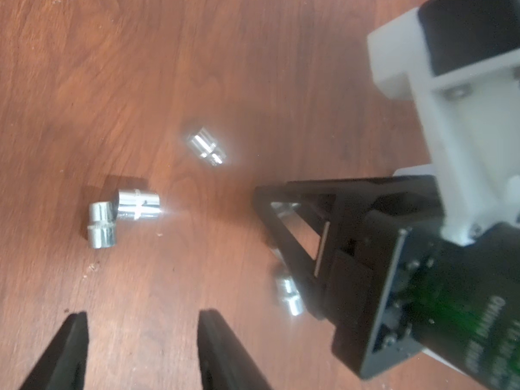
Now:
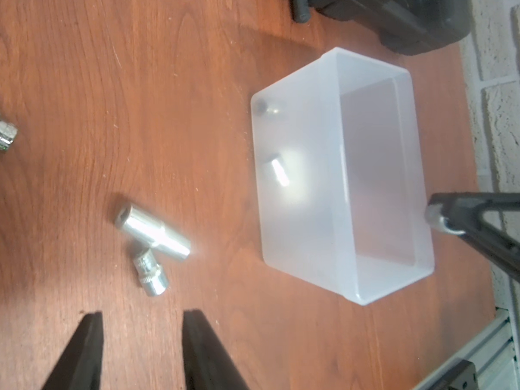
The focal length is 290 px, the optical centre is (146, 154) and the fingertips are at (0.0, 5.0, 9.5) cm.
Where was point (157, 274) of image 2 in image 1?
[295, 298]
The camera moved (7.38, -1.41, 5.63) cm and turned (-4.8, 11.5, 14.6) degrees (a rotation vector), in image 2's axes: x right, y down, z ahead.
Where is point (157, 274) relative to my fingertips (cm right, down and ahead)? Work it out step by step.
Match in image 1: (295, 298)
Lens distortion: small
With the camera's turn undone = (295, 298) rotated by (4.8, -11.5, -14.6) degrees = (249, 229)
Shift in x = 249 − 157 = 92 px
Pixels from centre = 249 − 146 = 103 px
Depth = (focal length × move right − pixels from centre × move ahead) / shift = (290 × 7.38 − 103 × 5.63) / 92 = (2140.2 − 579.89) / 92 = 1560.31 / 92 = 17.0 cm
Right of the camera ≈ 0.7 cm
Down from the camera ≈ 6.6 cm
Offset = (right, down, depth) − fingertips = (0.7, 6.6, 17.0) − (0.0, 5.0, 9.5) = (0.7, 1.6, 7.5) cm
Between the fingers? no
